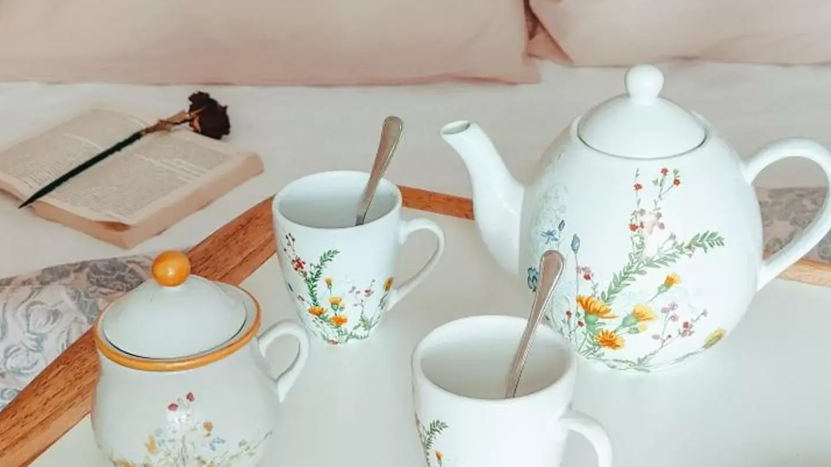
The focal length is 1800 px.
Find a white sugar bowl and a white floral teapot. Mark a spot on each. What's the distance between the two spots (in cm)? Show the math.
White sugar bowl: at (187, 384), depth ≈ 93.0 cm
White floral teapot: at (639, 224), depth ≈ 99.1 cm
Gap across the image ≈ 25.2 cm
Depth gap = 99.1 - 93.0 = 6.1 cm
Straight-line distance = √(gap across the image² + depth gap²) = √(25.2² + 6.1²) = 25.9 cm
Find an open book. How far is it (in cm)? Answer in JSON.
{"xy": [118, 179], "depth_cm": 151.9}
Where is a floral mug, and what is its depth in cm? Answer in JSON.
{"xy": [498, 430], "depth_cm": 87.8}
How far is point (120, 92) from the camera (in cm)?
174.1
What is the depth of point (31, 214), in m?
1.489
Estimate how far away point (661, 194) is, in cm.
99.0
